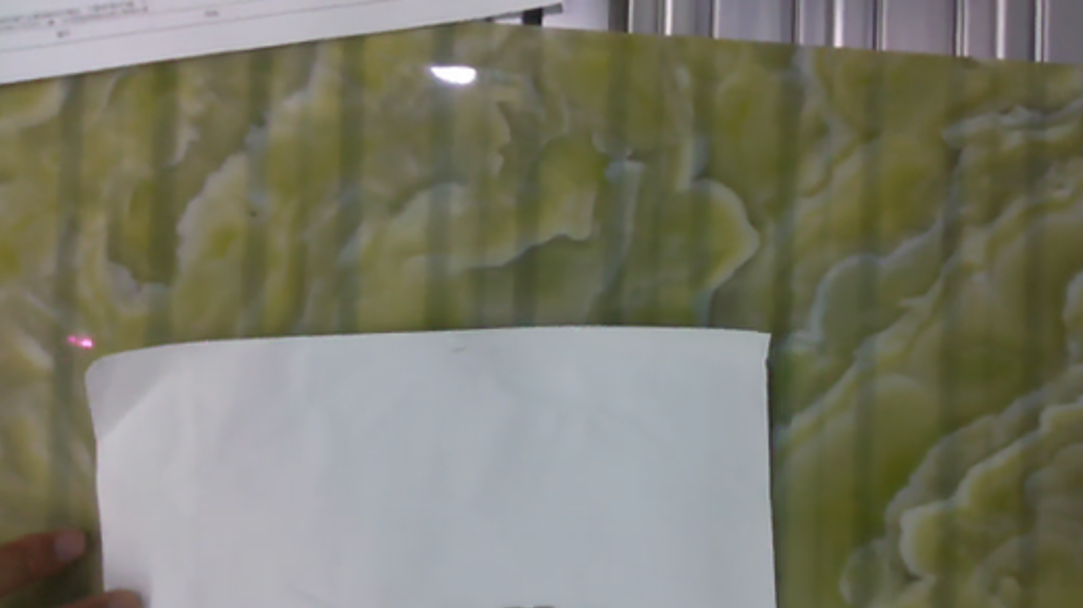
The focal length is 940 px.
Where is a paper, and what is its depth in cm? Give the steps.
Pixel: (367, 486)
Endpoints: (102, 551), (769, 505)
Size in the image = sqrt((769 - 102)^2 + (551 - 505)^2) = 669 px
Actual size: about 29.6 cm
Depth = focal length * actual size / size in the image = 940 * 29.6 / 669 = 41.6 cm
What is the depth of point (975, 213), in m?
0.444
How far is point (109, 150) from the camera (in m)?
0.412
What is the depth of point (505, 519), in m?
0.422
